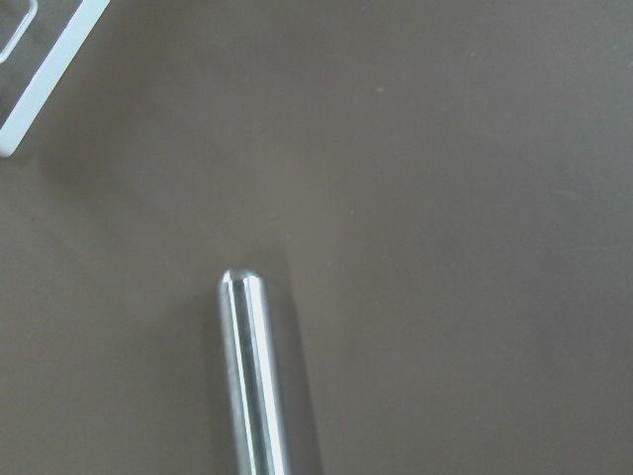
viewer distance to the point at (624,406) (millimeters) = 201
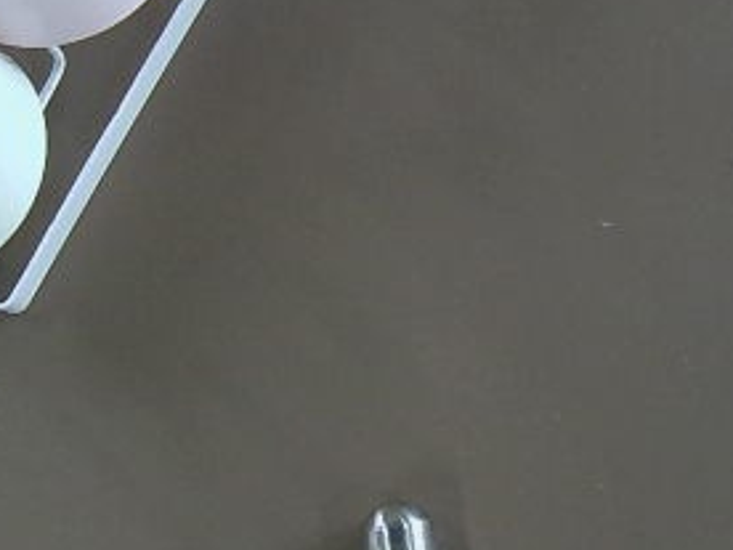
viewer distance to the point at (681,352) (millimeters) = 413
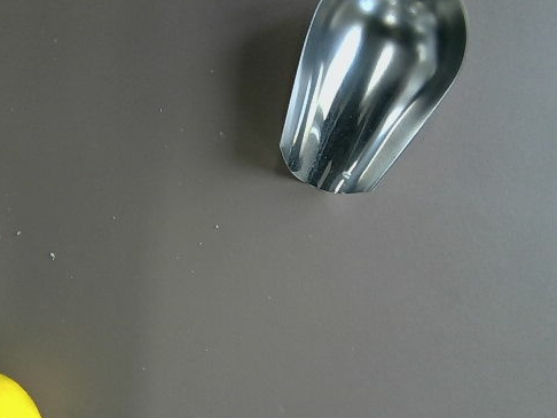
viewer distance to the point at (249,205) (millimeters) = 366
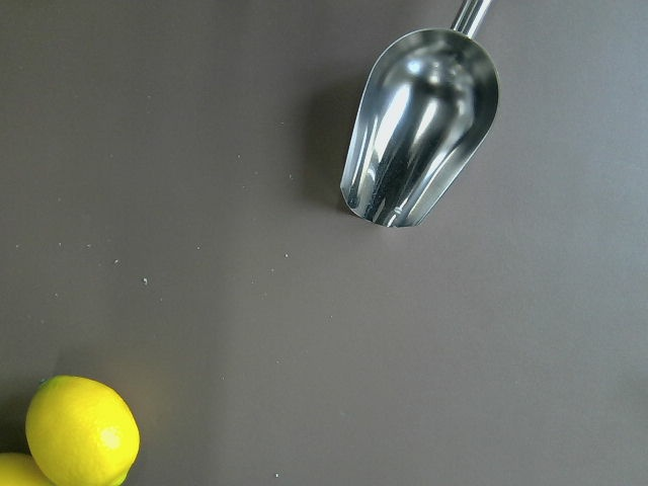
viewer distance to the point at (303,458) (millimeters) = 386
